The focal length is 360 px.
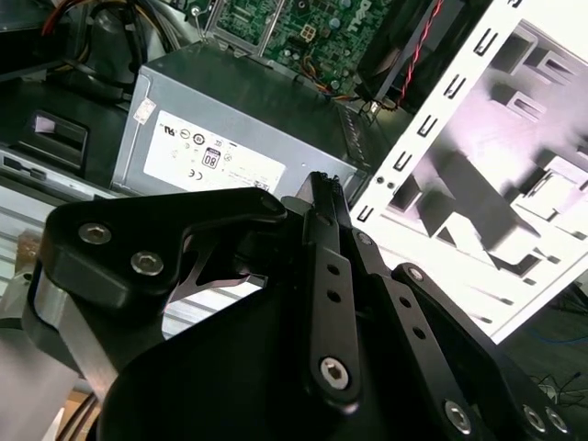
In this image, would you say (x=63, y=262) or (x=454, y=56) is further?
(x=454, y=56)

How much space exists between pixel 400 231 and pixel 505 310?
0.208 metres

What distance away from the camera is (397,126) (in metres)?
0.208

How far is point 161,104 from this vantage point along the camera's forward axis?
20.0 centimetres

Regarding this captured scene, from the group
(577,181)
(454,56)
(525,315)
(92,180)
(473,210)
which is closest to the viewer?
(454,56)

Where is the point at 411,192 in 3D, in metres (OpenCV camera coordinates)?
(0.116, -0.026, 0.357)

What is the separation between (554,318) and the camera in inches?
64.56

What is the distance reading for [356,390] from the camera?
0.200 feet

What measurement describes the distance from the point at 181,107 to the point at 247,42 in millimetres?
139

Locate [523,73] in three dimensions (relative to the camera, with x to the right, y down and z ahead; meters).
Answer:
(0.208, -0.131, 0.324)

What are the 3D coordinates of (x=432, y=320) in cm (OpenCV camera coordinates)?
(3.9, 2.9, 10.3)

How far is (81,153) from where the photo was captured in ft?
0.715

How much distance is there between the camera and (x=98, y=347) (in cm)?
6.5

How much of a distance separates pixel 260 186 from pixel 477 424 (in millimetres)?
178

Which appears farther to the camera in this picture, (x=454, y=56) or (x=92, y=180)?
(x=92, y=180)

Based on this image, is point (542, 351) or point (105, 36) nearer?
point (105, 36)

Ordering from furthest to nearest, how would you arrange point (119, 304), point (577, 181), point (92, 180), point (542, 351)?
point (542, 351) → point (577, 181) → point (92, 180) → point (119, 304)

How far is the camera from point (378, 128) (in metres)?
0.277

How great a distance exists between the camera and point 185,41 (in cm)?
32.1

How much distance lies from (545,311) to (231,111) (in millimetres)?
1901

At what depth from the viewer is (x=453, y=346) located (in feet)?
0.315

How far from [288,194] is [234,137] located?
0.047m

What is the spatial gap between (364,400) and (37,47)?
1.127 ft
